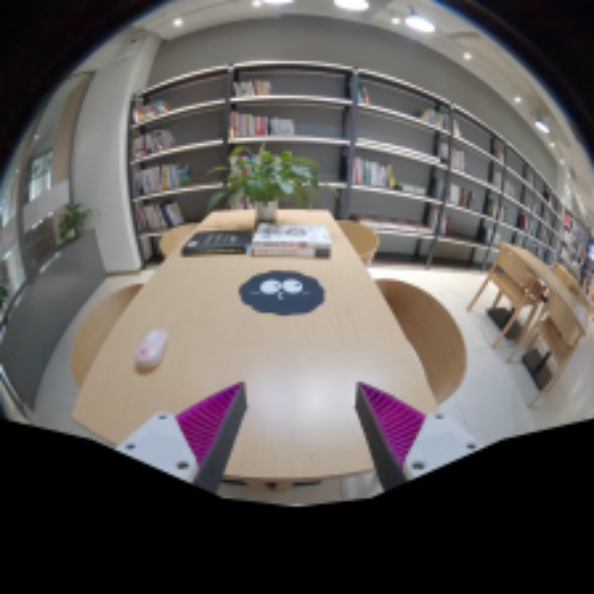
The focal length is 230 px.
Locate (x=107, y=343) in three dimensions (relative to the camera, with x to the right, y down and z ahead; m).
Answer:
(-0.453, 0.112, 0.399)

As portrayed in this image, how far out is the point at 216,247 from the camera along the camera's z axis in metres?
0.769

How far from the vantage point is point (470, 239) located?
2.393m

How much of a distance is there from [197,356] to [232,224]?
82.3 cm

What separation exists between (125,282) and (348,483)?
9.020ft

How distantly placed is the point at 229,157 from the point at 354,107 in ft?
4.034

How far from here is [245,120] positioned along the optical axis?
1.606 m

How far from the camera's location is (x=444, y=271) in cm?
251.9

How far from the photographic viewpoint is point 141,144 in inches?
61.53

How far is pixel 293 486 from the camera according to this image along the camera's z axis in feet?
2.453

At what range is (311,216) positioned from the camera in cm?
123.2

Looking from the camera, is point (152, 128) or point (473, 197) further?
point (473, 197)

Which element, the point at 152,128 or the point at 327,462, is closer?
the point at 327,462

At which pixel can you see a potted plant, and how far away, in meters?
(266, 181), 0.775 meters

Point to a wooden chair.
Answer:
(425,324)

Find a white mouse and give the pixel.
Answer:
(152, 346)

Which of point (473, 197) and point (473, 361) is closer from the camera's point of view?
point (473, 361)

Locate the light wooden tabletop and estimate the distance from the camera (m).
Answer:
[279, 372], 0.395 m

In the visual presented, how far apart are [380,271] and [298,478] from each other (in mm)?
2391

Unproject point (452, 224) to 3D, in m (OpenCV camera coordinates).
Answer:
(2.029, -0.948, 2.436)

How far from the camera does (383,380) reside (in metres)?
0.383
